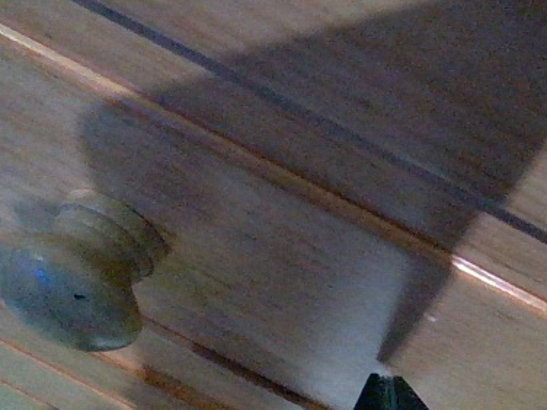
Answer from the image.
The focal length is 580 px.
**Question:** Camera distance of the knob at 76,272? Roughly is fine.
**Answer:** 9cm

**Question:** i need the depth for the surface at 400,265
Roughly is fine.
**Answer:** 8cm

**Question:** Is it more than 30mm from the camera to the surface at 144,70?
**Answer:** yes

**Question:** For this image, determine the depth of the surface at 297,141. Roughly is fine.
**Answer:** 7cm

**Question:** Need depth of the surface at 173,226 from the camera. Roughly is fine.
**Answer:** 9cm

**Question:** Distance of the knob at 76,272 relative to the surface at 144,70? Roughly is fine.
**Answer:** 3cm

